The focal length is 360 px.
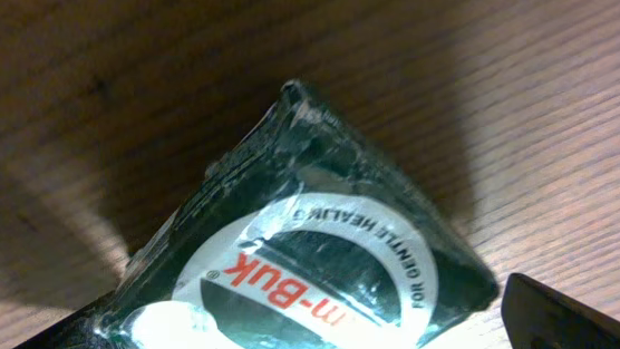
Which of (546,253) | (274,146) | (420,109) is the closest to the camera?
(274,146)

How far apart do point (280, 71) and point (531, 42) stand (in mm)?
60

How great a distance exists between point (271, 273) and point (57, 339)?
0.138 feet

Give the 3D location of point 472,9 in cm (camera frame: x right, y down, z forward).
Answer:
(3.6, -3.7, 8.1)

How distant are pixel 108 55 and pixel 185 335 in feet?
0.197

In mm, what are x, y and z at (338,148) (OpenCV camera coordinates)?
(5, -5, 66)

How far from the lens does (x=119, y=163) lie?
3.25 inches

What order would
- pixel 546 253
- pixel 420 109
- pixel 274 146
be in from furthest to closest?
pixel 546 253
pixel 420 109
pixel 274 146

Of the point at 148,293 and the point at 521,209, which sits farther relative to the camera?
the point at 521,209

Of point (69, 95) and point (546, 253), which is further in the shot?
point (546, 253)

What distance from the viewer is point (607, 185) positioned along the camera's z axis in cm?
10.6

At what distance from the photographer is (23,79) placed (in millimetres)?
73

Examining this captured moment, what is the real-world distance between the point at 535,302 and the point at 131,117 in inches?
3.86

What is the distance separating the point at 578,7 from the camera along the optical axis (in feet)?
0.275

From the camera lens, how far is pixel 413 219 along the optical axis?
73mm

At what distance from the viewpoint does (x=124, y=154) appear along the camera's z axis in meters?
0.082

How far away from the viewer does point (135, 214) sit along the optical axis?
8.8 cm

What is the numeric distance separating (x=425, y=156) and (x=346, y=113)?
25mm

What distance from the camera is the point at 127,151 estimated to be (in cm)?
8.2

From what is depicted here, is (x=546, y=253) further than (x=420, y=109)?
Yes

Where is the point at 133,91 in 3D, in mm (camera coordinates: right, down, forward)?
(-38, -18, 77)

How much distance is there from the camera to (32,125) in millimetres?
76

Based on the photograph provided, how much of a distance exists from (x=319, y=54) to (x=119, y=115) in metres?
0.045
